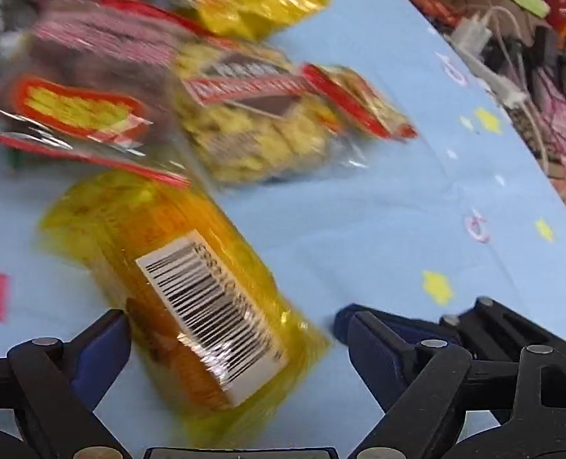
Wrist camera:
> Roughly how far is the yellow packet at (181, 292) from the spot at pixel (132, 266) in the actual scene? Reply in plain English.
The distance is about 1.8 centimeters.
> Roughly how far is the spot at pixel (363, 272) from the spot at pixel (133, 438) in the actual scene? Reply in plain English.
The distance is about 14.0 centimeters.
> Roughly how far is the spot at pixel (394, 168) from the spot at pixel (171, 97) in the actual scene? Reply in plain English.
The distance is about 17.8 centimeters.
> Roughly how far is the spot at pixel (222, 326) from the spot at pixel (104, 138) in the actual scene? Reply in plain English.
The distance is about 7.4 centimeters.
